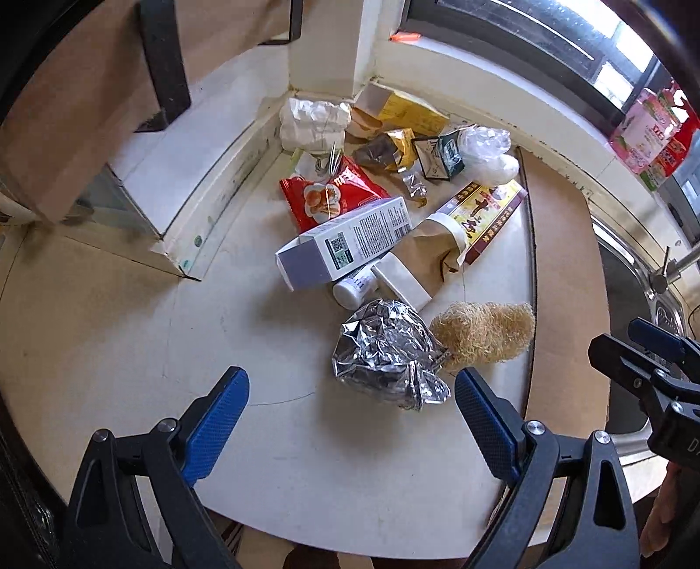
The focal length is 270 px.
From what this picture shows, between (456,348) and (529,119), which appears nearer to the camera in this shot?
(456,348)

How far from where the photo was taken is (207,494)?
15.0cm

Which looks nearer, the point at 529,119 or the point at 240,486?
the point at 240,486

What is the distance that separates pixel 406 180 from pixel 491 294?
0.142m

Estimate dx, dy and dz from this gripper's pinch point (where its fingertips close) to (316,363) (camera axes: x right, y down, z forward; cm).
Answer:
(-2.4, 1.7, 7.0)

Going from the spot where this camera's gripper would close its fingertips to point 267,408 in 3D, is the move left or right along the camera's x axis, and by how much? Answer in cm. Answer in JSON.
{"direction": "left", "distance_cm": 6.1}

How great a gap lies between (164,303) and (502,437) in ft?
0.852

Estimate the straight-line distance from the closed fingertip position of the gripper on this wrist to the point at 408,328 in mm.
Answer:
65

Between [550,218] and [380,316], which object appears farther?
[550,218]

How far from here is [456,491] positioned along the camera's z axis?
6.56 inches

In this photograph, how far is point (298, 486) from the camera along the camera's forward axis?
16.3 cm

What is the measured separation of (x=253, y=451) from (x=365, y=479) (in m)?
0.086

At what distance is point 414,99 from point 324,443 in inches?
14.35

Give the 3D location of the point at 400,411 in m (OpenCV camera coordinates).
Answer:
(0.040, 0.089, 0.192)

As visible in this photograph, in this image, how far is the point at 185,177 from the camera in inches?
7.29

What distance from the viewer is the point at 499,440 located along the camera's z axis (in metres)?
0.068

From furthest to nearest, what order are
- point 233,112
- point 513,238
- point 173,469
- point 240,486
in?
point 513,238, point 233,112, point 240,486, point 173,469

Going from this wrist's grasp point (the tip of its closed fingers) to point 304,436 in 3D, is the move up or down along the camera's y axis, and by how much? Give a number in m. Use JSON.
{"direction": "down", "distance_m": 0.069}

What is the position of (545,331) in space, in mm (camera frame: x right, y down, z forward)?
(198, 36, 218)

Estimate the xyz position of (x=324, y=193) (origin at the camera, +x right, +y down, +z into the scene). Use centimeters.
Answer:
(-2.1, -8.6, 21.5)

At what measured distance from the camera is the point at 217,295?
0.699 ft

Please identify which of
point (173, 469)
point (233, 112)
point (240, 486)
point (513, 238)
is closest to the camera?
point (173, 469)

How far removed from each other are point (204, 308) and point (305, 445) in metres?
0.139

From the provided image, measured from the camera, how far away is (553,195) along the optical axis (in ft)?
0.986

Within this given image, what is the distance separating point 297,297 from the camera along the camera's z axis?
21.9cm

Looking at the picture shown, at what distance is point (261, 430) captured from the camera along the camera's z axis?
17.7 cm

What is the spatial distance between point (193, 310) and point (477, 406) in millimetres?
219
